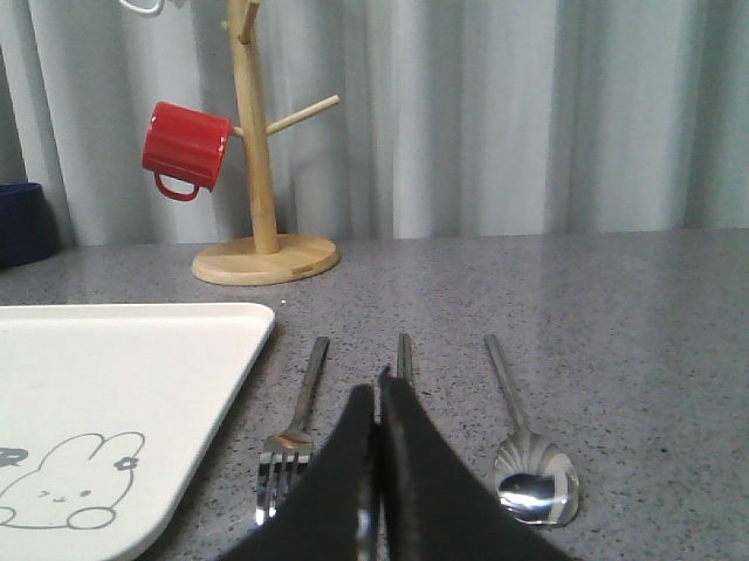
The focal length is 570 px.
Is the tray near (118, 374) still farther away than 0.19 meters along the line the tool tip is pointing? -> Yep.
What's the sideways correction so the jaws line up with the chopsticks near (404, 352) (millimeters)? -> Right 18 millimeters.
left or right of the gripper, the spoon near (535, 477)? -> Right.
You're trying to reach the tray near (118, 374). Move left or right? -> Left.
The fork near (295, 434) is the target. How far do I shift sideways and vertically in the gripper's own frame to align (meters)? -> Left 0.04 meters and down 0.11 meters.
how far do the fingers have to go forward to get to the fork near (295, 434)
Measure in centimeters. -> Approximately 14 centimeters.
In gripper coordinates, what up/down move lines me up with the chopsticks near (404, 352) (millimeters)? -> Down 123 millimeters.
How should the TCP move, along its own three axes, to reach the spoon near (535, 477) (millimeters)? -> Right 69 millimeters, down 107 millimeters and forward 111 millimeters.
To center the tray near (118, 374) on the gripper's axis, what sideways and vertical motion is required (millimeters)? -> Left 170 millimeters and down 129 millimeters.
